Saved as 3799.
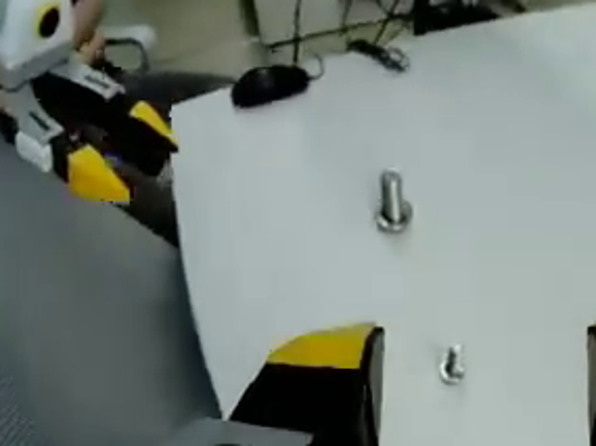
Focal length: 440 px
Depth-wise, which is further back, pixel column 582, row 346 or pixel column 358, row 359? Pixel column 582, row 346.
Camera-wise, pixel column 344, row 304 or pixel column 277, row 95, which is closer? Pixel column 344, row 304.
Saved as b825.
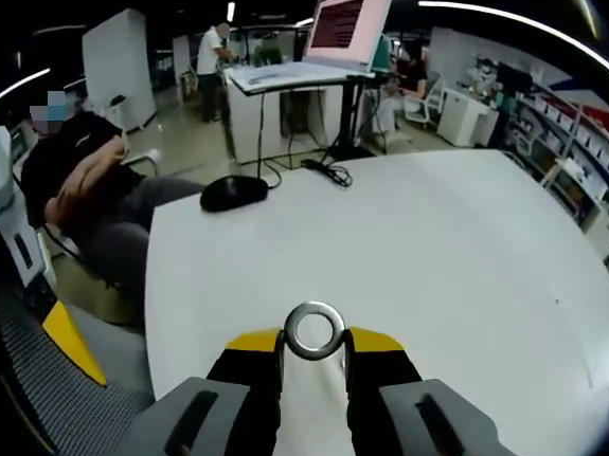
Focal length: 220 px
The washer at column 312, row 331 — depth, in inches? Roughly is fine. 8 inches.
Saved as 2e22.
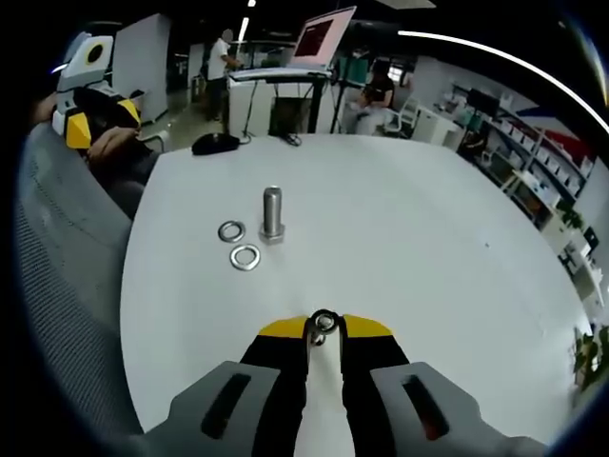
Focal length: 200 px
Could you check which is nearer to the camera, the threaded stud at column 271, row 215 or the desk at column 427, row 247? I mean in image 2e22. The threaded stud.
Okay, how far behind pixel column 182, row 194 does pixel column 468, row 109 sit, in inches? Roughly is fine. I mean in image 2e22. 100 inches.
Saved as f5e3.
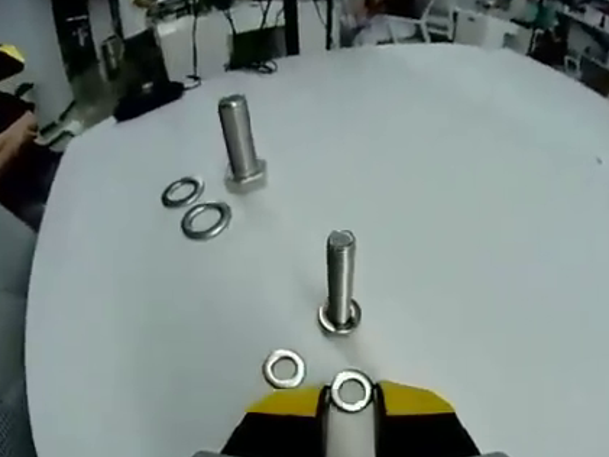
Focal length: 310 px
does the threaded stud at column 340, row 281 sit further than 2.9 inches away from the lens Yes.
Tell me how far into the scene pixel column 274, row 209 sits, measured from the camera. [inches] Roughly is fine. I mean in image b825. 13 inches.
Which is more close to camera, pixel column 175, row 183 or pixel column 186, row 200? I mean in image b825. Pixel column 186, row 200.
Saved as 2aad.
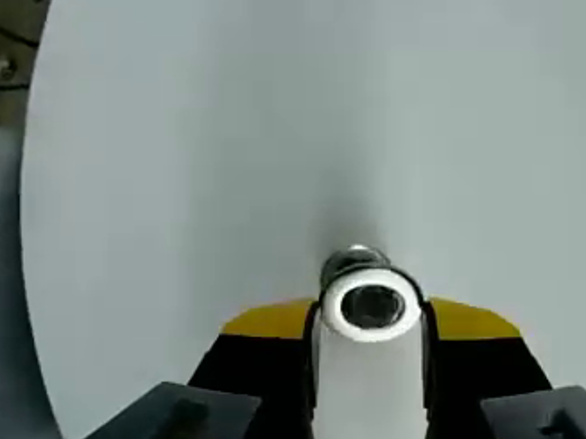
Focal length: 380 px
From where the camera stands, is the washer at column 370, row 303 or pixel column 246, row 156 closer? The washer at column 370, row 303.
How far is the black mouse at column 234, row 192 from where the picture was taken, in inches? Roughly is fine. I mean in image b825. 13 inches.
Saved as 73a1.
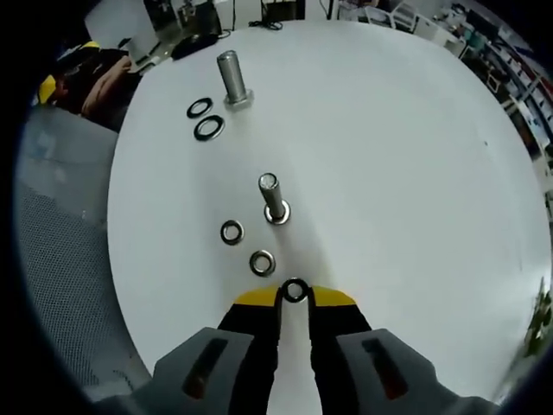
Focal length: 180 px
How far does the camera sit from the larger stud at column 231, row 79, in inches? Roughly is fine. 5 inches.
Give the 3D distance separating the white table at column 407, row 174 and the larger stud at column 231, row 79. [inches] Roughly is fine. 8 inches.
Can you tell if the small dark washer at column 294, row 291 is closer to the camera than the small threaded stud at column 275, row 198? No.
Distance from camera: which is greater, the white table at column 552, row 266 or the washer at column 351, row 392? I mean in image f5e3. The white table.
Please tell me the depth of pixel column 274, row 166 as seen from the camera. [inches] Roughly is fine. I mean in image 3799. 21 inches.
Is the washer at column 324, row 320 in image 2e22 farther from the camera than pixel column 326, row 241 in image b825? No.
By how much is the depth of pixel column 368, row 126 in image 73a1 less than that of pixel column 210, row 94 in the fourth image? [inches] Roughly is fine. 9 inches.
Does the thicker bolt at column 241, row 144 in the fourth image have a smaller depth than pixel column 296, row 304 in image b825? Yes.
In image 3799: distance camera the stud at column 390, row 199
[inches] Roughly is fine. 15 inches.
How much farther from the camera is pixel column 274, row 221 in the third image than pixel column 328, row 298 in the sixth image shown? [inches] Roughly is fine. 5 inches.
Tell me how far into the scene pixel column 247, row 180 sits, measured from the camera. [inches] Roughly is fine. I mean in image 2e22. 13 inches.
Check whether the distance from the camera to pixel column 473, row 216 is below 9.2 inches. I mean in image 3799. No.
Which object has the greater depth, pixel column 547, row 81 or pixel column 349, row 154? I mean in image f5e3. Pixel column 547, row 81.
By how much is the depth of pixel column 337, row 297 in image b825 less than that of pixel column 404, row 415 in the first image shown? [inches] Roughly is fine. 3 inches.
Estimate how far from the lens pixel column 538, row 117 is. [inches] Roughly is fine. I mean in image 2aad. 7 inches.
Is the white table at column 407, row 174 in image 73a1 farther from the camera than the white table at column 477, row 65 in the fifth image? No.
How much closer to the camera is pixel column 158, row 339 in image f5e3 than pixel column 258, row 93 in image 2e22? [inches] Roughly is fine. 57 inches.
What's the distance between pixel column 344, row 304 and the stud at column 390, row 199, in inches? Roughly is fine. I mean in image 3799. 4 inches.
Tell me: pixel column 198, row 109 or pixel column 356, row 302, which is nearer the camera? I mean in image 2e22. Pixel column 356, row 302.
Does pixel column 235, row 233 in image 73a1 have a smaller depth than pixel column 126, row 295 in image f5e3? Yes.
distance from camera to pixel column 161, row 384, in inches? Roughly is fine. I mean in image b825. 6 inches.
